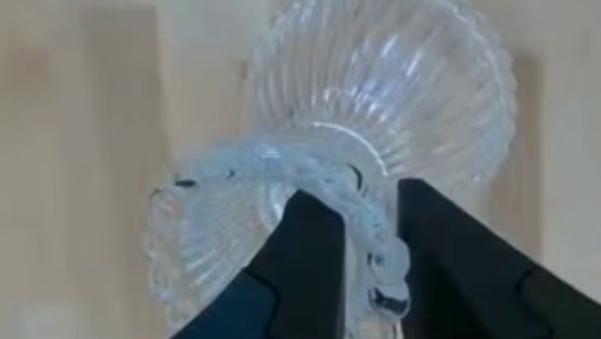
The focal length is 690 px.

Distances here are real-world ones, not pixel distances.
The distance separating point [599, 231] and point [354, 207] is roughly 16.2 cm.
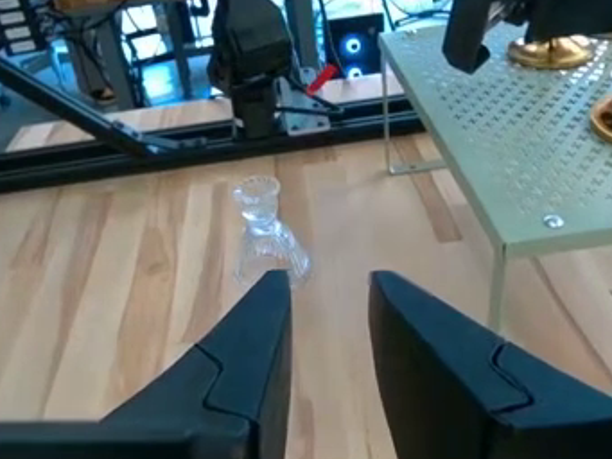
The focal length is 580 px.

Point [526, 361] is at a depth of 7.2 cm.
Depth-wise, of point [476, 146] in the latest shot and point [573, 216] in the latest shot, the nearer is point [573, 216] in the latest shot.
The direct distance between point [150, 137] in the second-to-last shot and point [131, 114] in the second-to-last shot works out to 1.1 cm.
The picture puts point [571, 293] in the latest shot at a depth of 46.6 cm.
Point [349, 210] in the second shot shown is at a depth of 58.9 cm.
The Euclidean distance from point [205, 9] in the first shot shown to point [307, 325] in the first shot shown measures 18.8 cm.
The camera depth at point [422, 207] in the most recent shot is 58.0 cm.
